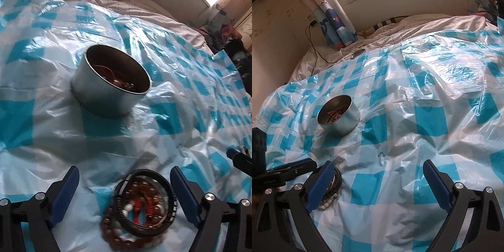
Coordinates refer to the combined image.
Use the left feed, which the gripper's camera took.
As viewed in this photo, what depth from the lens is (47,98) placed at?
0.138 metres

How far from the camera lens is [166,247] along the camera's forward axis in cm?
10.8

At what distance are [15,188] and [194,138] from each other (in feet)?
0.867

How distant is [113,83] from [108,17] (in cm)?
37.8

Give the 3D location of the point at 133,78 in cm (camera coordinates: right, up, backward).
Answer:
(1.1, 7.1, -20.5)

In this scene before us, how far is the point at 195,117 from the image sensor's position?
0.811ft

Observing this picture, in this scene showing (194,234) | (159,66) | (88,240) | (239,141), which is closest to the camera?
(88,240)

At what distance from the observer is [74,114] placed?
0.489 ft

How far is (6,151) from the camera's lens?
0.335 ft

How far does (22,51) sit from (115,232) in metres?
0.246

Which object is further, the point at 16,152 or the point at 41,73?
the point at 41,73

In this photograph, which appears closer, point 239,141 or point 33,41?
point 33,41

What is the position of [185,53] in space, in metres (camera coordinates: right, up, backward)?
(0.257, 0.319, -0.513)

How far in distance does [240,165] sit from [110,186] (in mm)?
150

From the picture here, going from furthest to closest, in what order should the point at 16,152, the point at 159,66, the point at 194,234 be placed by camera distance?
the point at 159,66 → the point at 194,234 → the point at 16,152

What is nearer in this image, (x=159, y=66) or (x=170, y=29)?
(x=159, y=66)

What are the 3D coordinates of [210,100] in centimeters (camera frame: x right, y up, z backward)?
(24.5, 7.6, -34.8)

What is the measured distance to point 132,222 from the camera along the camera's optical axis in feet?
0.345

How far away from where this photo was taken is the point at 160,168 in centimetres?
17.1

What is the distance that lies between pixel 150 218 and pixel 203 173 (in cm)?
11.7

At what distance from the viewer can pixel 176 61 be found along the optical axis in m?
0.387

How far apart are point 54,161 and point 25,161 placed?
0.031m

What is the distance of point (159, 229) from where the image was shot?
0.105 meters
